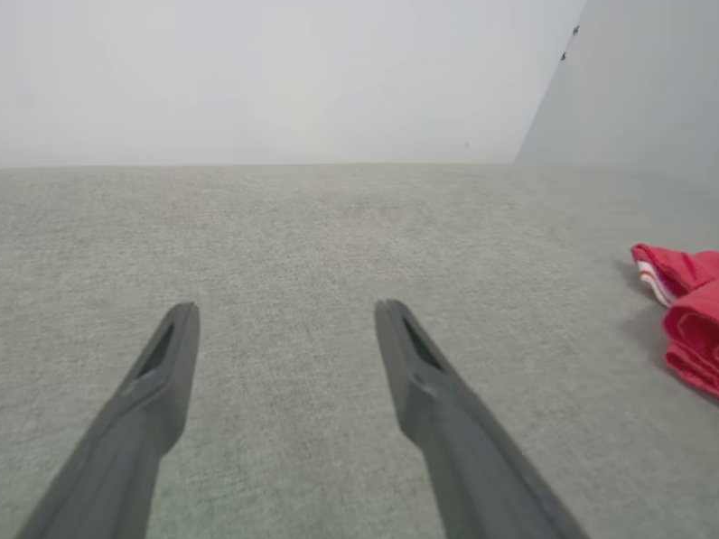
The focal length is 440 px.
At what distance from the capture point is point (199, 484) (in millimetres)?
139

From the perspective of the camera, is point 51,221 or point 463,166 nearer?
point 51,221

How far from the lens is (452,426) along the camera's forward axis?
7.4 centimetres

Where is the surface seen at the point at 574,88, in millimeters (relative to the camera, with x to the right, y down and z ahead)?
(312, -268, 687)

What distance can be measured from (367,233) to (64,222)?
0.18 metres

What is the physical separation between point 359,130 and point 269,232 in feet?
1.22

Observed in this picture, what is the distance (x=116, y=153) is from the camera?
0.46 m

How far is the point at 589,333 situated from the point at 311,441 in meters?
0.16

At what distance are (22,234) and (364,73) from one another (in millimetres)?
442

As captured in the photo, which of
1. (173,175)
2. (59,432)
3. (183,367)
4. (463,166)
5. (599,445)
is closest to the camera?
(183,367)

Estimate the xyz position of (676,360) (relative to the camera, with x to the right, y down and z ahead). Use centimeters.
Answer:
(15.4, 4.4, 24.2)

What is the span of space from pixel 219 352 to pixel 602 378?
0.17 metres

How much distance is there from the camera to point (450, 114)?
64.5 cm

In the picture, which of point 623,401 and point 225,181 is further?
point 225,181

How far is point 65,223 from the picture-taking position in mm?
226

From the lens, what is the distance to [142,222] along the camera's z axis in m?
0.24

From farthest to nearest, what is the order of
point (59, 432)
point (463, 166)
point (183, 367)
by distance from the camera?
point (463, 166) → point (59, 432) → point (183, 367)

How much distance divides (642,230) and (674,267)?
8.7 cm

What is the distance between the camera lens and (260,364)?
7.11 inches

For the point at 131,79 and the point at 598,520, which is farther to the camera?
the point at 131,79

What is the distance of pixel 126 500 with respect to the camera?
0.200 ft

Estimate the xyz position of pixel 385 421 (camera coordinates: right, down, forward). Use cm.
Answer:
(0.9, 5.7, 17.5)

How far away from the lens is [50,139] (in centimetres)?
41.3
